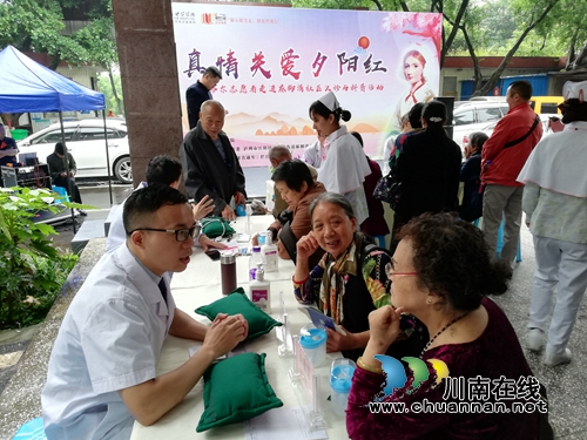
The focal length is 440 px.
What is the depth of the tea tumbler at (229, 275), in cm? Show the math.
Endpoints: (227, 250), (229, 293)
Actual size ≈ 18.4 cm
Size in pixels = √((229 − 227)² + (293 − 250)²) = 43 px
Depth = focal length × actual size / size in pixels = 440 × 18.4 / 43 = 188.3 cm
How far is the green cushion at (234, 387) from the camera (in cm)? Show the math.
Endpoints: (196, 430), (281, 400)
Actual size ≈ 23.0 cm
Size in pixels = √((281 − 196)² + (430 − 400)²) = 90 px
Depth = focal length × actual size / size in pixels = 440 × 23.0 / 90 = 112.4 cm
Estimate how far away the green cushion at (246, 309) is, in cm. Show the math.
Endpoints: (195, 309), (281, 324)
Actual size ≈ 30.3 cm
Size in pixels = √((281 − 195)² + (324 − 309)²) = 87 px
Depth = focal length × actual size / size in pixels = 440 × 30.3 / 87 = 153.2 cm
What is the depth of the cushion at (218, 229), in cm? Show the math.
Endpoints: (202, 232), (234, 230)
Actual size ≈ 20.7 cm
Size in pixels = √((234 − 202)² + (232 − 230)²) = 32 px
Depth = focal length × actual size / size in pixels = 440 × 20.7 / 32 = 284.6 cm
